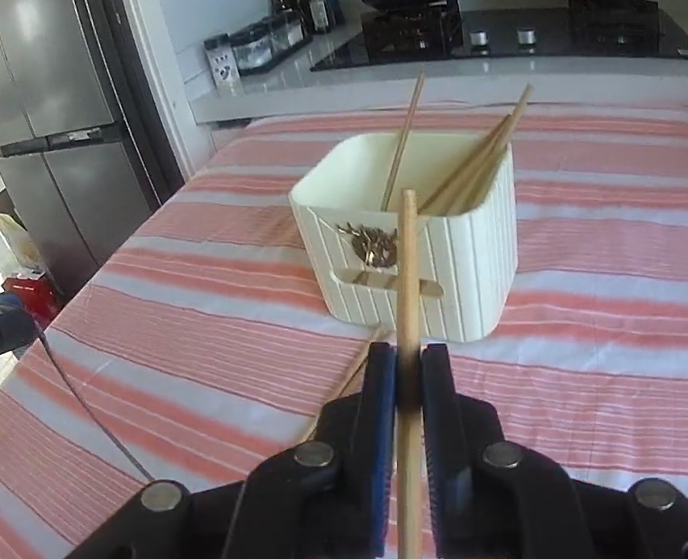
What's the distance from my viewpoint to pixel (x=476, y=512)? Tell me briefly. About 7.1 cm from the camera.
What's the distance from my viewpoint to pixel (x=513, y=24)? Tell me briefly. About 91.0 cm from the camera.
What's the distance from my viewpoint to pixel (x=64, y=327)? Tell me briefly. About 54.6 cm from the camera.
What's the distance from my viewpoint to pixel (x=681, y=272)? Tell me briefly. About 37.4 cm from the camera.
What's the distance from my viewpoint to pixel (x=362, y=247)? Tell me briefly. About 37.1 cm from the camera.
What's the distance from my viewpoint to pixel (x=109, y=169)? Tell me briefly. About 112.0 cm from the camera.
